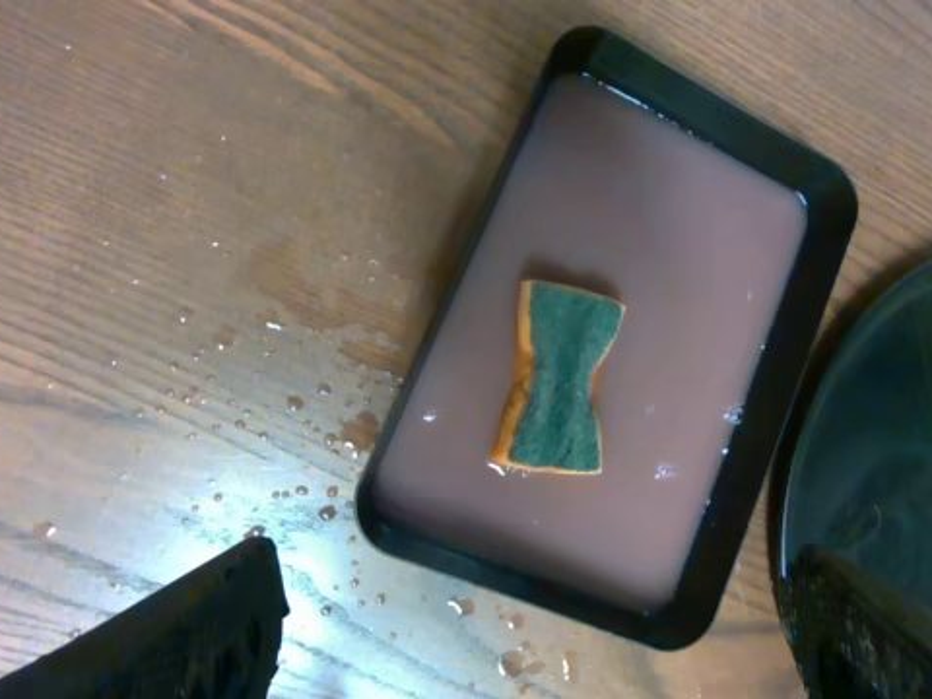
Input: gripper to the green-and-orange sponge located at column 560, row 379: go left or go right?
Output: Right
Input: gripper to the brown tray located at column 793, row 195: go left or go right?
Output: Right
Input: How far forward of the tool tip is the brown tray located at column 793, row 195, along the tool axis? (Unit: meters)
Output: 0.302 meters
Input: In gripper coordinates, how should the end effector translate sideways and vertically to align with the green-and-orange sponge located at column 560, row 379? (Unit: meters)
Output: Right by 0.013 meters, then down by 0.077 meters
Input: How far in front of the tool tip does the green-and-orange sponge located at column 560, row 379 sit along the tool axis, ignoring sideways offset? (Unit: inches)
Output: 7.9 inches
